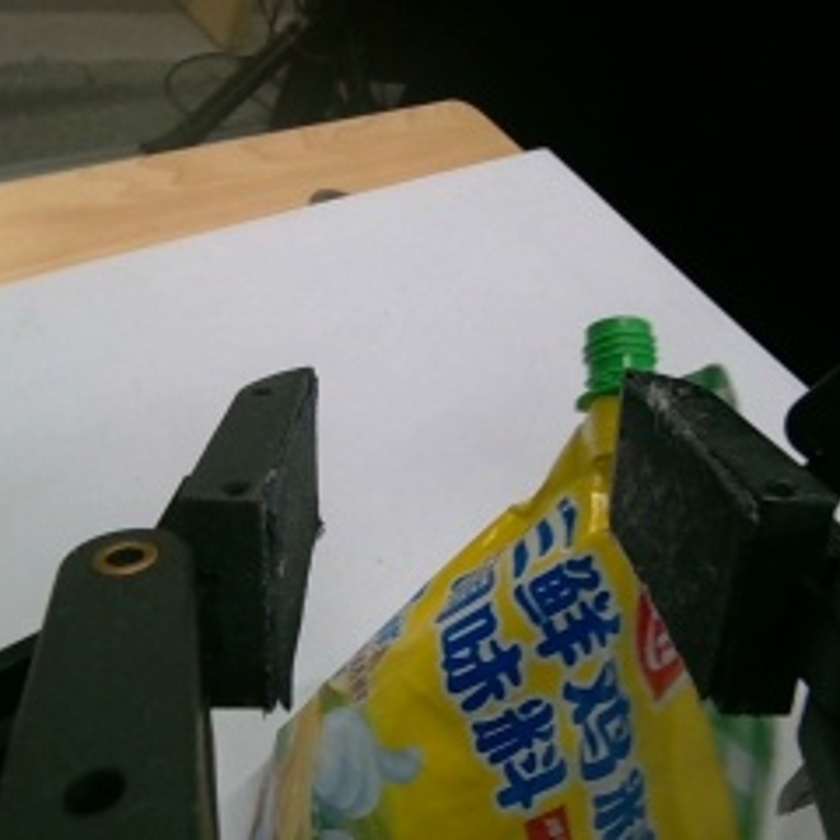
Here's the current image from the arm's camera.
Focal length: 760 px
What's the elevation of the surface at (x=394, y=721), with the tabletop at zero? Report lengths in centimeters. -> ~9.6cm.
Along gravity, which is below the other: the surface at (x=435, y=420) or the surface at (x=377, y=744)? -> The surface at (x=435, y=420).
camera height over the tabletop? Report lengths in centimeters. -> ~26.9cm.
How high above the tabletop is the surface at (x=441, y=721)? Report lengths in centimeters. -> ~10.7cm.
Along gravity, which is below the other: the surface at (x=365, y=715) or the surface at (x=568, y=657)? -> The surface at (x=365, y=715).
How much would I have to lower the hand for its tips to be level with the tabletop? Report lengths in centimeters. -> ~19.0cm.
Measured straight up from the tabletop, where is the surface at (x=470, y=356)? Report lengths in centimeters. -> ~0.0cm.
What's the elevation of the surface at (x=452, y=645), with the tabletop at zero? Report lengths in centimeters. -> ~11.7cm.
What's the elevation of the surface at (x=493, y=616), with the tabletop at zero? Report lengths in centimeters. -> ~12.8cm.
